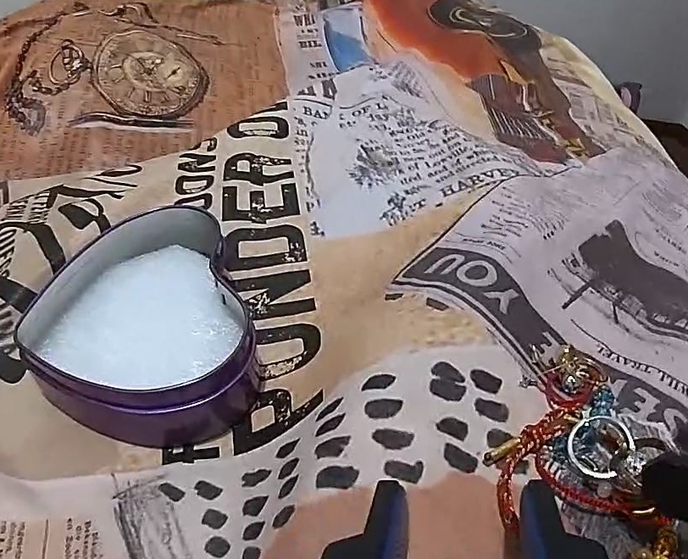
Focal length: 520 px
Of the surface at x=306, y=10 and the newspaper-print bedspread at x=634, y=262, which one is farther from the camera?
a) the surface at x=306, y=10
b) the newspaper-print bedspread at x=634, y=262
a)
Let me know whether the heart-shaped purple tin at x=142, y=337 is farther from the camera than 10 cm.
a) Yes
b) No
a)
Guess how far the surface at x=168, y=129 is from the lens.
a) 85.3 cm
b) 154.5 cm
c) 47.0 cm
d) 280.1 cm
c)
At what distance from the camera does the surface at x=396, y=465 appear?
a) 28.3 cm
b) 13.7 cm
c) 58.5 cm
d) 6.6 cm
b)
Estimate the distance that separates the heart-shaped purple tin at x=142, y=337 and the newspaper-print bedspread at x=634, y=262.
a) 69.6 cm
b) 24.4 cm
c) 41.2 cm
b)
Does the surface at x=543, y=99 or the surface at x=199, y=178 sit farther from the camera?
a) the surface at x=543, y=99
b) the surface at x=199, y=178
a)
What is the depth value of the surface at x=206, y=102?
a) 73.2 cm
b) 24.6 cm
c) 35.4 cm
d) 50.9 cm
d)
